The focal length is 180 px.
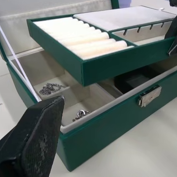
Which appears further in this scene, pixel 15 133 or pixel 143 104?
pixel 143 104

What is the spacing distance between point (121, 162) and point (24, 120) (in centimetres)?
16.8

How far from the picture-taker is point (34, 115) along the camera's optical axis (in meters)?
0.074

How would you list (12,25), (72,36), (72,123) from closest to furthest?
(72,123)
(72,36)
(12,25)

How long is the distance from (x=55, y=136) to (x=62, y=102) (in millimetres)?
19

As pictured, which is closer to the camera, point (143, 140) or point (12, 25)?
point (143, 140)

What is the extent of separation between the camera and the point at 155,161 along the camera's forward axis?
0.678ft

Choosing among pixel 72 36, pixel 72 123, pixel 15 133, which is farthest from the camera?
pixel 72 36

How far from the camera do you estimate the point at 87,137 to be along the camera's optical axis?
18.7cm

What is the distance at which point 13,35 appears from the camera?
0.290 m

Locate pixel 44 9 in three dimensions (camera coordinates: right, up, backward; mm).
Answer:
(-70, 127, -306)

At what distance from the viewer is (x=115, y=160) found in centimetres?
21.3

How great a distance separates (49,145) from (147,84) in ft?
0.537

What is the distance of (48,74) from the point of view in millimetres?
316

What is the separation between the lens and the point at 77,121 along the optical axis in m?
0.174

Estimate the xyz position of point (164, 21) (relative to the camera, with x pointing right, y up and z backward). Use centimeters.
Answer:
(10.7, 9.5, -24.8)

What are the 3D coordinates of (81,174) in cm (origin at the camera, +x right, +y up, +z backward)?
(-0.7, -9.2, -20.4)

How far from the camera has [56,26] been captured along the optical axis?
0.244m

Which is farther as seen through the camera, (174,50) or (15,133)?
(174,50)

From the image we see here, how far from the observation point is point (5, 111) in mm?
289

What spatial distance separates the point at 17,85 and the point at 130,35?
0.174 m

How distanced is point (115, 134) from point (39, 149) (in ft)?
0.531

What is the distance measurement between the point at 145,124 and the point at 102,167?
0.279 feet
